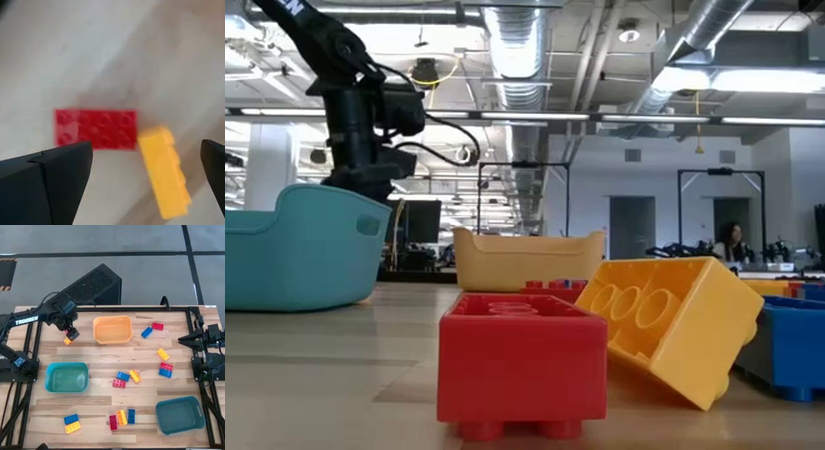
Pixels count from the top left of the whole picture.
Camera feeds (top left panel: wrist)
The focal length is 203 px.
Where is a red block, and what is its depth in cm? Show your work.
Position in the image: (96, 128)
Endpoints: (54, 129), (136, 129)
Span in pixels = 136 - 54 = 82 px
Real span ~ 5.9 cm
Distance = focal length * real span / span in pixels = 203 * 5.9 / 82 = 14.6 cm
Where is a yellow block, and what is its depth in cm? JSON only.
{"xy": [163, 172], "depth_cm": 13.7}
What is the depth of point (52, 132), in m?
0.16
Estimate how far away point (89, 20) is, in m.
0.15
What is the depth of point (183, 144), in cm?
16.0
